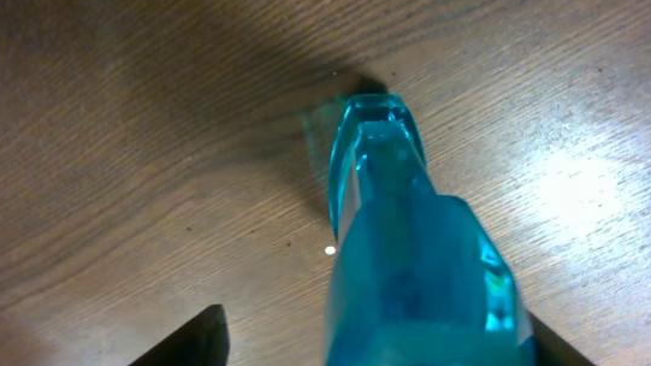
How far from the camera would you say the spot at pixel [77, 127] is? [inches]
7.2

How far from the camera would you say the spot at pixel [359, 28] is? [inches]
6.3

How far from the camera would you say the spot at pixel [58, 198] is? [inches]
7.8

How far from the camera would you say the spot at pixel [250, 29] is? [inches]
6.4

How far from the camera would you say the spot at pixel [302, 364] is? [inches]
9.6

